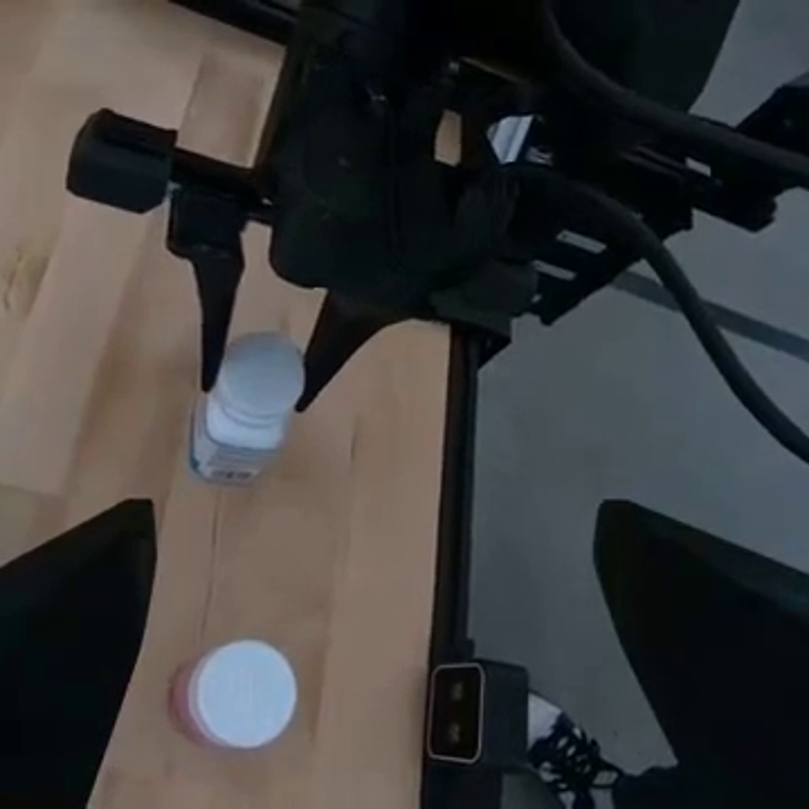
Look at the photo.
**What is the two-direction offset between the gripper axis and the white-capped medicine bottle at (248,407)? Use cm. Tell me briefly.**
Shift 4.1 centimeters to the left and 5.0 centimeters down.

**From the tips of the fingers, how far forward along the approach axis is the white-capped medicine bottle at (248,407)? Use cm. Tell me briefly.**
That'd be 19.8 centimeters.

